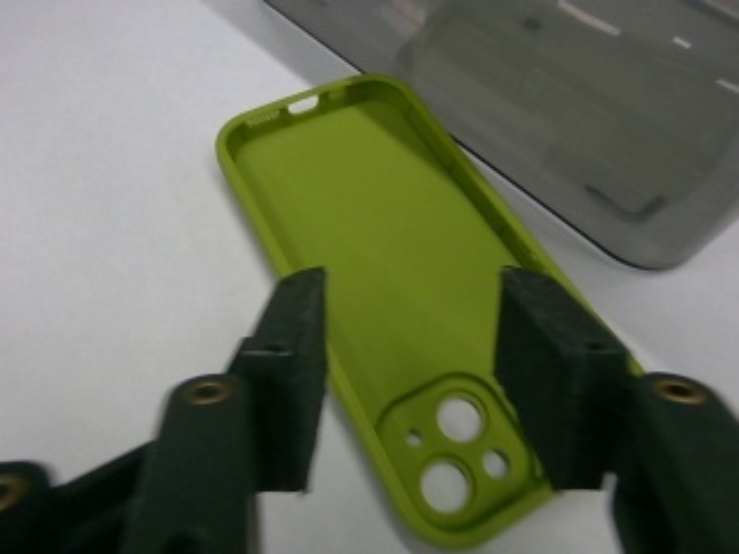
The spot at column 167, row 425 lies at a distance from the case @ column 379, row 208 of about 12.2 centimeters.
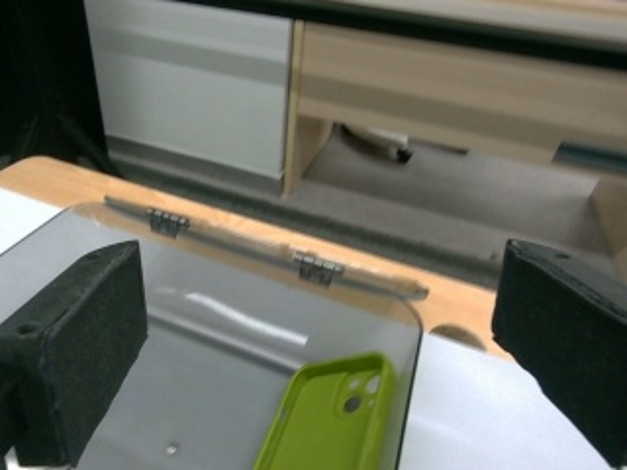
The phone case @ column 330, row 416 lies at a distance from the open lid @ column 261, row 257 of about 10.1 centimeters.
